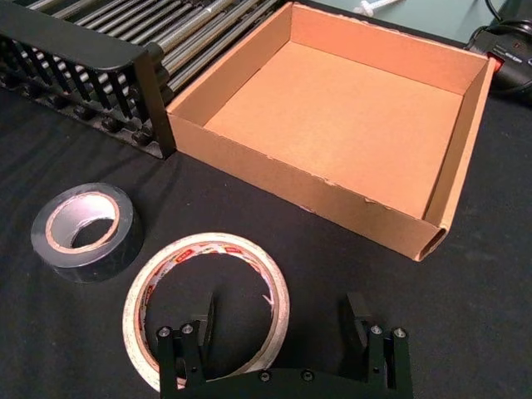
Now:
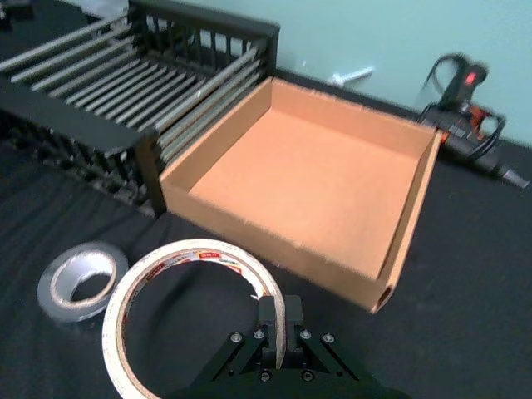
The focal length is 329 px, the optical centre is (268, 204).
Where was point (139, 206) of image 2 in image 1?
[144, 146]
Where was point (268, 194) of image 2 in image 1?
[290, 133]
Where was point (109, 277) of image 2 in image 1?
[111, 221]
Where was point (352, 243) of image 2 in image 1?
[390, 186]
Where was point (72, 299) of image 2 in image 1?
[72, 246]
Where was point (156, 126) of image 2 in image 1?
[159, 44]
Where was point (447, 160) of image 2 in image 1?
[498, 94]
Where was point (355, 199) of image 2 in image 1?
[391, 137]
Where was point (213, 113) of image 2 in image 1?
[226, 38]
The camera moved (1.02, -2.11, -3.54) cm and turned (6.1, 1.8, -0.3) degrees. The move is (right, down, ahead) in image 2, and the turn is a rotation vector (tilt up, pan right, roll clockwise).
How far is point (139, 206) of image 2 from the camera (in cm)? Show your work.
Match in image 1: (144, 146)
Lens distortion: small
With the camera's turn undone = (144, 146) rotated by (-6.1, -1.8, 0.3) degrees = (134, 180)
Shift in y = 180 - 206 = -26 px
Pixels from centre = 180 - 204 = -24 px
Depth = (focal length × move down - pixels from centre × move ahead) / shift = (329 × (-2.11) - (-24) × (-3.54)) / (-26) = (-694.19 - 84.96) / (-26) = -779.15 / (-26) = 30.0 cm
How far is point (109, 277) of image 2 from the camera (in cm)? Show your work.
Match in image 1: (111, 221)
Lens distortion: small
With the camera's turn undone = (111, 221) rotated by (-6.1, -1.8, 0.3) degrees = (96, 256)
Shift in y = 256 - 277 = -21 px
Pixels from centre = 256 - 204 = 52 px
Depth = (focal length × move down - pixels from centre × move ahead) / shift = (329 × (-2.11) - 52 × (-3.54)) / (-21) = (-694.19 - (-184.08)) / (-21) = -510.11 / (-21) = 24.3 cm
